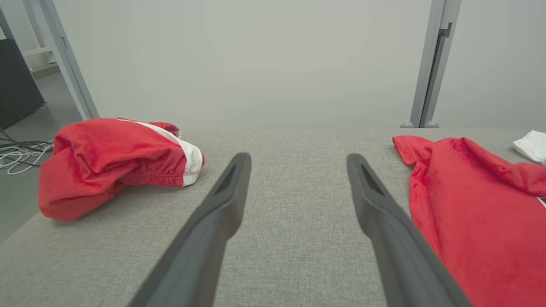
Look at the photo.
Q: What does the garment at 116,153 measure across?
[A] 0.128m
[B] 0.082m
[C] 0.198m
A: B
Q: Find the depth of the garment at 116,153.
[A] 0.068m
[B] 0.036m
[C] 0.248m
[D] 0.130m
A: C
